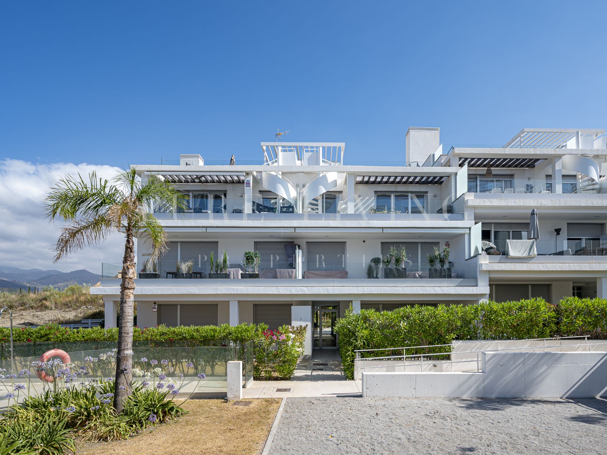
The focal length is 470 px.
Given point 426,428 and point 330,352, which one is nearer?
point 426,428

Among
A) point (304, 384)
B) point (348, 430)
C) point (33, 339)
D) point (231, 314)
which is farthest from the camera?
point (231, 314)

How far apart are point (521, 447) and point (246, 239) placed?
54.8 ft

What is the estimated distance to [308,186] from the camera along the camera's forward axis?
71.5 ft

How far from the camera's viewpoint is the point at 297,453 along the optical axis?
767cm

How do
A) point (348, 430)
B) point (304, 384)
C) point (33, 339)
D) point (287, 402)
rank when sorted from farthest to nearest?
point (33, 339) > point (304, 384) > point (287, 402) > point (348, 430)

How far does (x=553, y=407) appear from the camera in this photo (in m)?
10.9

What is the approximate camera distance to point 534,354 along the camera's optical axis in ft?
39.6

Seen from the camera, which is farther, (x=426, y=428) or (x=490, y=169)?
(x=490, y=169)

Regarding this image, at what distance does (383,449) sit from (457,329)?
878cm

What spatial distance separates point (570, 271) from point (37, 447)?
20.4m

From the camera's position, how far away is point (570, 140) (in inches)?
928

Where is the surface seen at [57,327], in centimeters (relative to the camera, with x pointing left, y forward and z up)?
(890, 1697, -364)

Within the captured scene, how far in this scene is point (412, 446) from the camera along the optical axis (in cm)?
802

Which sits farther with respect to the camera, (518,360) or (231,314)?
(231,314)

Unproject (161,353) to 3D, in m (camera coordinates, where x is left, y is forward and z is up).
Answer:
(3.66, 12.06, -3.26)

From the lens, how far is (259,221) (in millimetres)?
21585

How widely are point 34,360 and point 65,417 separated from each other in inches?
164

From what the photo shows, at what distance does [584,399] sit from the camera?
11741mm

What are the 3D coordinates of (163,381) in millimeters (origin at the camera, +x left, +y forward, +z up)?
(3222, 10730, -3524)

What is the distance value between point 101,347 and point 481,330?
12063 mm

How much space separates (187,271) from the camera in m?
20.7

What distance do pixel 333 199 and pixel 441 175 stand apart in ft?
17.7
